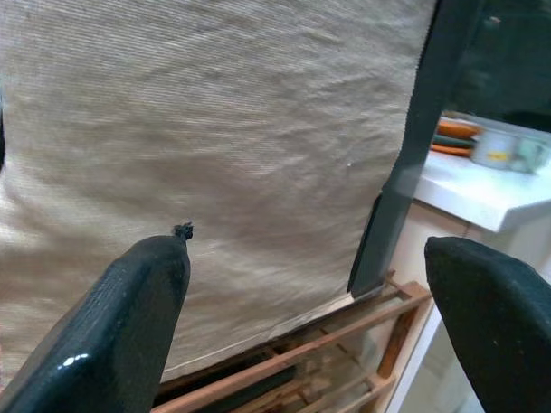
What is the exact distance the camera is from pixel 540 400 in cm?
6.1

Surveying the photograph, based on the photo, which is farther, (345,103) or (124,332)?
(345,103)

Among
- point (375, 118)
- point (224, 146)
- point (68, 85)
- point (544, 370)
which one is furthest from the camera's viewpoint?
point (375, 118)

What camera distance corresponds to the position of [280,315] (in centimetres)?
35.4

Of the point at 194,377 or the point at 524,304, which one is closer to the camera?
the point at 524,304

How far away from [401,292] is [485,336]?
500mm

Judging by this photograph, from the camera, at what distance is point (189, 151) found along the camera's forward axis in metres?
0.227

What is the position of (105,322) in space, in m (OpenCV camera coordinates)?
(-0.028, 0.019, 0.061)

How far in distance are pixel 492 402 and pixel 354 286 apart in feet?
1.185

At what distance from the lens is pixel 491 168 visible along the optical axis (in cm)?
83.6

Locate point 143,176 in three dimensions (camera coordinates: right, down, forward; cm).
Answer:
(-7.9, -1.8, 22.1)

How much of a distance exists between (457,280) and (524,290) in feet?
0.061

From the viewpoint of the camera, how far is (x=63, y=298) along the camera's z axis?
0.234 m

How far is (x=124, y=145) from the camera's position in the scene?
8.18 inches

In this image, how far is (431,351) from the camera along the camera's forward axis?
0.595 metres

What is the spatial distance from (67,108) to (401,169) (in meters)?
0.304

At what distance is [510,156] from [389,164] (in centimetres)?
65.7

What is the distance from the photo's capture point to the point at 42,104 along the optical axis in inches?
7.28

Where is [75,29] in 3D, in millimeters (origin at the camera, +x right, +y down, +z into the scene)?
(-95, -84, 175)

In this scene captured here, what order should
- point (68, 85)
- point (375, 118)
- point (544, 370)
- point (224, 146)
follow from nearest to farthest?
point (544, 370) → point (68, 85) → point (224, 146) → point (375, 118)

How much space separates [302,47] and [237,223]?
130 mm

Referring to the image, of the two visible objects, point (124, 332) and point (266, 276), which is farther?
point (266, 276)

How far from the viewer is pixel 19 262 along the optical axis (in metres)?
0.216
